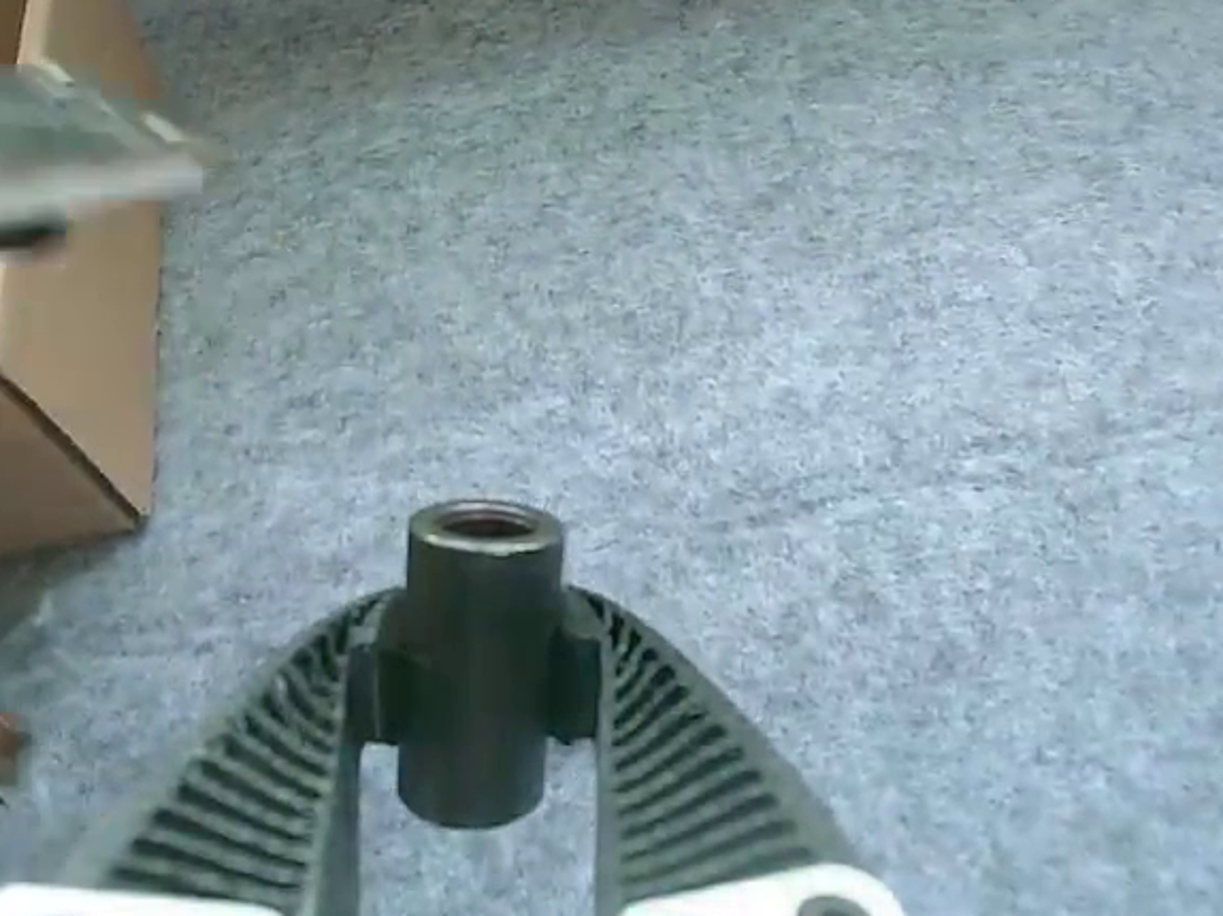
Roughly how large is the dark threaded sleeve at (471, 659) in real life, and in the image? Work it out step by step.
Physical span ~ 3.8 cm
Edges: (471, 501), (471, 827)
Span in pixels = 827 - 501 = 326 px
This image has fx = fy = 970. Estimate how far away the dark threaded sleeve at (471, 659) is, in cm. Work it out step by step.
Depth = focal length * physical span / span in pixels = 970 * 3.8 / 326 = 11.3 cm
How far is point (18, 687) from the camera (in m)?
0.21
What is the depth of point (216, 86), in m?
0.34
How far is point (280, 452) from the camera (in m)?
0.24
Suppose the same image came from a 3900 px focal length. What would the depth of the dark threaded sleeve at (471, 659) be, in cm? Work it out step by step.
Depth = focal length * physical span / span in pixels = 3900 * 3.8 / 326 = 45.5 cm
